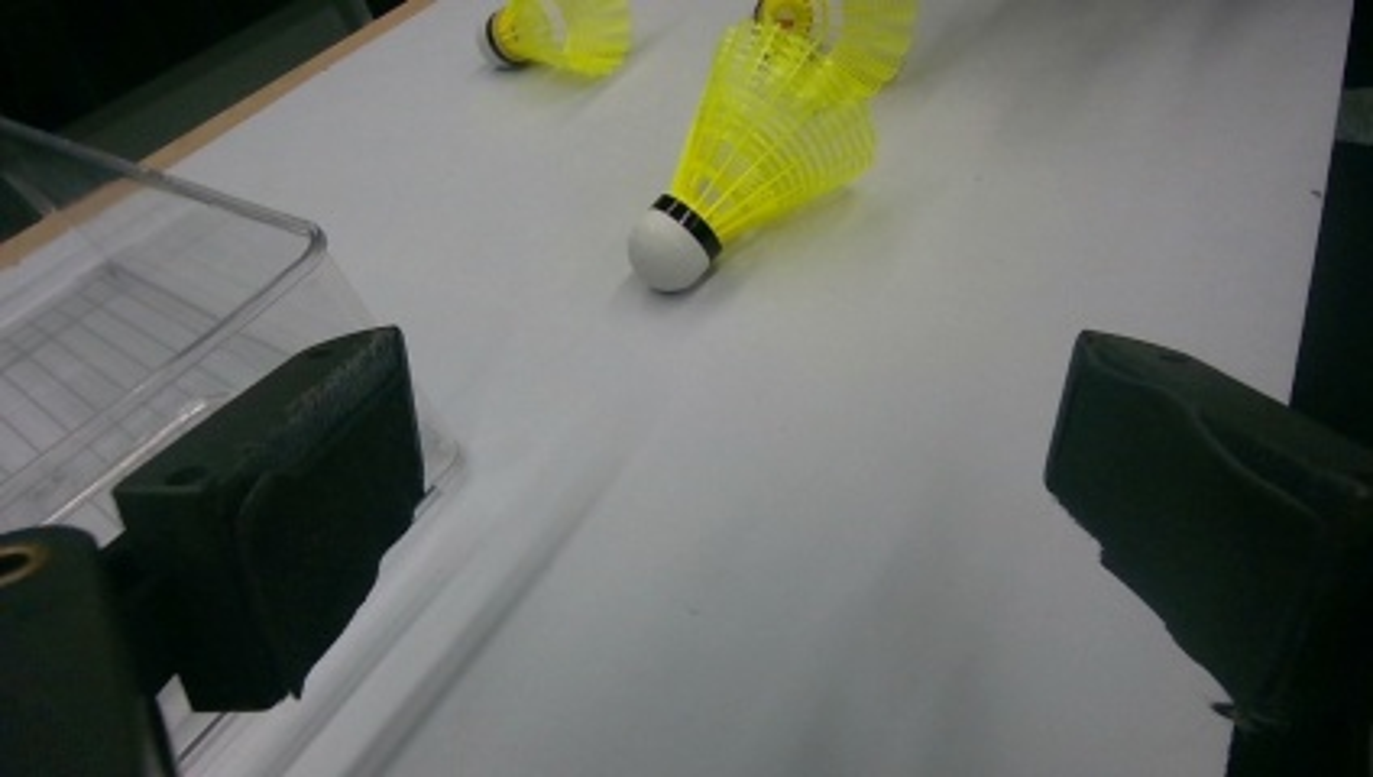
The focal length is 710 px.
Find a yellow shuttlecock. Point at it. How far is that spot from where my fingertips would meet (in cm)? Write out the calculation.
Where the fingertips would meet: at (717, 358), depth ≈ 10.8 cm
Yellow shuttlecock: at (568, 37), depth ≈ 37.3 cm
Ahead = object depth - fingertip depth = 37.3 - 10.8 = 26.5 cm
Right of the fingertips ≈ -6.8 cm
Down from the fingertips ≈ -18.3 cm
Total distance = √(ahead² + right² + down²) = √(26.5² + (-6.8)² + (-18.3)²) = 32.9 cm
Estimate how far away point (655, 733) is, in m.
0.143
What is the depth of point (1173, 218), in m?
0.210
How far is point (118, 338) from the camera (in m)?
0.281
